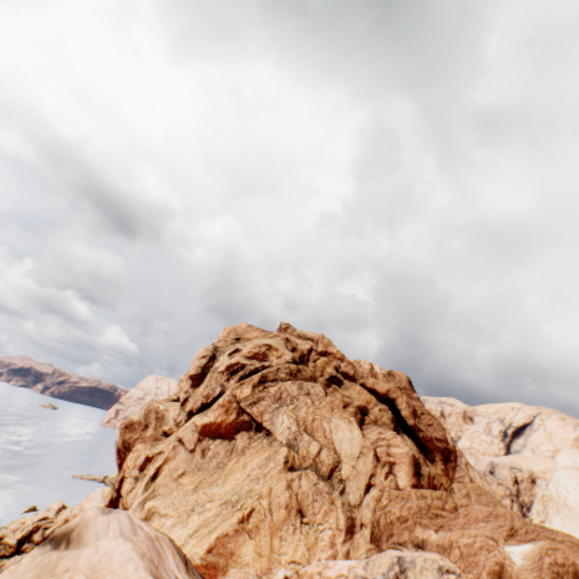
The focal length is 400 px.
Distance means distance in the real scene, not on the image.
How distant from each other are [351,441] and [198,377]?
16.0 meters

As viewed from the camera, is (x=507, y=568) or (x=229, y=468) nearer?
(x=507, y=568)

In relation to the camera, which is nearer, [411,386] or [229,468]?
[229,468]

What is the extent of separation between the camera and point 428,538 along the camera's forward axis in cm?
2592

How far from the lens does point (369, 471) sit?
3398cm

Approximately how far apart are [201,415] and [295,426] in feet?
28.5

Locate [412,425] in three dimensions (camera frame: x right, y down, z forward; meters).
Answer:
(13.34, 15.33, 42.11)

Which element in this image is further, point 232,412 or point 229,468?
point 232,412

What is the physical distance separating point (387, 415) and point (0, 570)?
50570 mm

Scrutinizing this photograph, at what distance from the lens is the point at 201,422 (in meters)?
35.1

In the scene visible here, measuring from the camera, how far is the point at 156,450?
3419 cm

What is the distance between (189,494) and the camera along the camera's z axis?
3084 centimetres

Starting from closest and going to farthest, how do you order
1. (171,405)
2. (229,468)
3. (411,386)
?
(229,468), (171,405), (411,386)

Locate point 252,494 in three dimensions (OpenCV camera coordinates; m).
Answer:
(-2.78, 15.85, 29.31)

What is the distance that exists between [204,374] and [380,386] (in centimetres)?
1911

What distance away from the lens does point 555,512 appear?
30990 millimetres

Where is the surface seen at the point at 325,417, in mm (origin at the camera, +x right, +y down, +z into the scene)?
(3334, 12327, 35963)

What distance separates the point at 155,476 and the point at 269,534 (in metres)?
11.1

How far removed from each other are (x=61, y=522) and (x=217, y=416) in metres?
43.7

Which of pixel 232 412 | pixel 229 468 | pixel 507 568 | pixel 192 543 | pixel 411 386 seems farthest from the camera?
pixel 411 386

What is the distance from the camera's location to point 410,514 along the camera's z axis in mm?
29170

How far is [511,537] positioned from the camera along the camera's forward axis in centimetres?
2339

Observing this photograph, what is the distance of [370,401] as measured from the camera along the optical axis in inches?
1653
